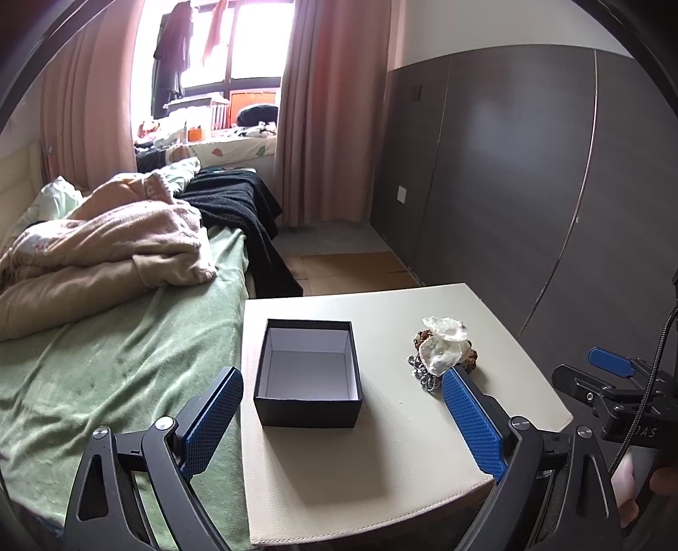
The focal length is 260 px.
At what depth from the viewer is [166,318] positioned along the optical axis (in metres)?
0.361

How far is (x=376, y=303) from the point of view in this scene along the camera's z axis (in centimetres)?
44.1

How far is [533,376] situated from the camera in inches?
12.25

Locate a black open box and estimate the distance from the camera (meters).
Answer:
(309, 373), 0.313 meters

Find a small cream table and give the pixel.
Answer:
(381, 466)

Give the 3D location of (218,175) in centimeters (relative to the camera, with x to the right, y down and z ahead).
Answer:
(-58.9, -57.0, 105.6)

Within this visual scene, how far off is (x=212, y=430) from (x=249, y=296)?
68.0cm

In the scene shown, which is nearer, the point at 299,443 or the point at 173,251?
the point at 299,443

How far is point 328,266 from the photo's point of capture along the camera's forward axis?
137.9 cm

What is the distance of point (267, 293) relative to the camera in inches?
35.22

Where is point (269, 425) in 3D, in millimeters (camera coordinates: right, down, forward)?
(-76, 140, 246)

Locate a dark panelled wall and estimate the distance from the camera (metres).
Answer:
[529, 190], 0.598 metres

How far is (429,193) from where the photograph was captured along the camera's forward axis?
3.687 ft

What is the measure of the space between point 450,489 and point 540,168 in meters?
0.819

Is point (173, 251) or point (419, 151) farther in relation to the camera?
point (419, 151)

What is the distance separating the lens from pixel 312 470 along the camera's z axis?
214mm

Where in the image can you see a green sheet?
(106,381)

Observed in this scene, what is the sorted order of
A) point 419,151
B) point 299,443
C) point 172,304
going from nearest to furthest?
1. point 299,443
2. point 172,304
3. point 419,151

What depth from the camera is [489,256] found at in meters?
0.818

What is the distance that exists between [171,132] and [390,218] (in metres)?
1.919

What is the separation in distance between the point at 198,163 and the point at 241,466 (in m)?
1.513
